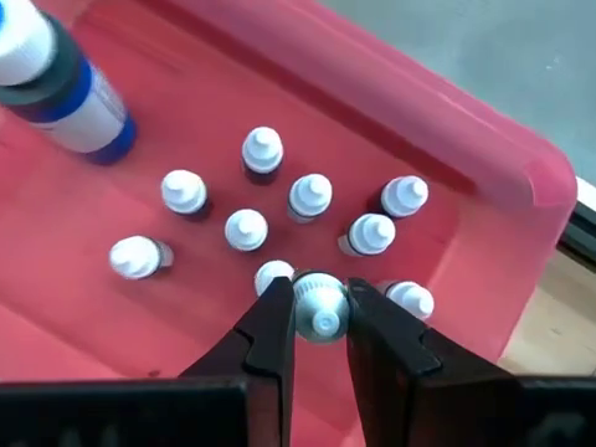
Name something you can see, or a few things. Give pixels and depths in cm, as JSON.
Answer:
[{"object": "bin", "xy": [16, 212], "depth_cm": 19.4}, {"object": "large blue bottle", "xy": [47, 75], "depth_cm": 12.4}, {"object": "tiny bottle", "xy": [317, 306], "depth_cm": 9.2}]

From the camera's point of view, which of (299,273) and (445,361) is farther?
(299,273)

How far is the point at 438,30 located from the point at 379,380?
1.31 m

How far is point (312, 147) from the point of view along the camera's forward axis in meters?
0.21

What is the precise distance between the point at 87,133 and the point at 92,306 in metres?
0.09

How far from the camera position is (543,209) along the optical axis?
0.16m

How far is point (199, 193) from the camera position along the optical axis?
166mm

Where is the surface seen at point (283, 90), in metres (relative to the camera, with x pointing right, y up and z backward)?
(-0.008, 0.070, -0.212)

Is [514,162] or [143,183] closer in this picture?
[514,162]

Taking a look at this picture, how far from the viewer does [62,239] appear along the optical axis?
195mm

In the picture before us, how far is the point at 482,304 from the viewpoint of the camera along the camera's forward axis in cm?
20.9

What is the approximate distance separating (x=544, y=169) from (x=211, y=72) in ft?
0.53

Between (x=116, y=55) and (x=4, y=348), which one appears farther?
(x=116, y=55)

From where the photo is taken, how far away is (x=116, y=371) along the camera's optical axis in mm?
190

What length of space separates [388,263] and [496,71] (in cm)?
119.6

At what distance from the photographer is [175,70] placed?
21.0 centimetres

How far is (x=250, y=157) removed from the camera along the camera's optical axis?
0.17 meters

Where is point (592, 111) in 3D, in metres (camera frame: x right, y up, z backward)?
(0.857, 0.327, -1.192)
